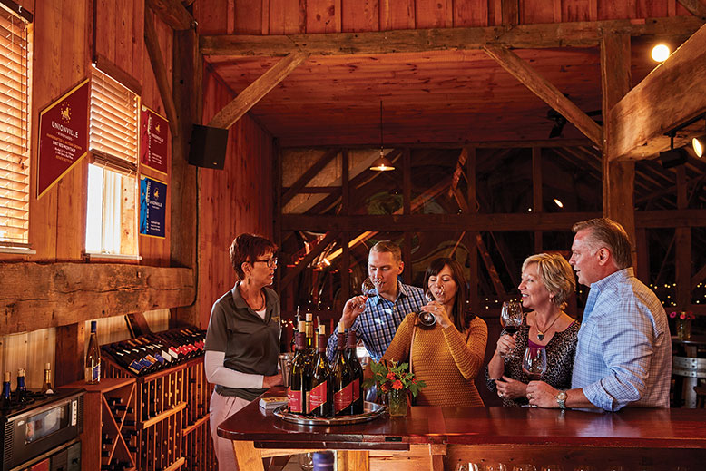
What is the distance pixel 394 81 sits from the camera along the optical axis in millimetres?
6488

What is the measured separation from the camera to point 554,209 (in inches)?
377

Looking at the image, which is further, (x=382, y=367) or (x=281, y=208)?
(x=281, y=208)

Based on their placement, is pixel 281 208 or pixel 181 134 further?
pixel 281 208

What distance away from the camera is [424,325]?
3.23 meters

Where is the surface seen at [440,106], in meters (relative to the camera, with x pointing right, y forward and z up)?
(1.01, 7.51, 1.49)

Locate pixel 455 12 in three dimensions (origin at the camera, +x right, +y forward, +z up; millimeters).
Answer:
(849, 5418, 1858)

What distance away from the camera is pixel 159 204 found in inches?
191

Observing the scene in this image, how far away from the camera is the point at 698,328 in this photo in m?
9.73

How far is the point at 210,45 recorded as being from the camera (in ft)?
18.0

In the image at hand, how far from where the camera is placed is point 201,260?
19.0ft

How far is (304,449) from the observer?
2.22 meters

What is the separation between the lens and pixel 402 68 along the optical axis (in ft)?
20.0

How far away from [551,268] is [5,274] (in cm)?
242

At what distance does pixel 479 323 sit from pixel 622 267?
0.97m

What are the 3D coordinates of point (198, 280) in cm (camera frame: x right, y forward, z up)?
(-128, 539, -38)

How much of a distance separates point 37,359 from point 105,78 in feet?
5.68

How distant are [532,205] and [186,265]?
5.89 meters

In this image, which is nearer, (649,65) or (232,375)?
(232,375)

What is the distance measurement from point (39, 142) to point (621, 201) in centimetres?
419

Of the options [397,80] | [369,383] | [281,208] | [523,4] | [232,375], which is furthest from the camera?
[281,208]

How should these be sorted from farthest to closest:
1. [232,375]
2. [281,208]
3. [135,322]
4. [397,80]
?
[281,208]
[397,80]
[135,322]
[232,375]

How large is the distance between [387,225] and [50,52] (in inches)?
239
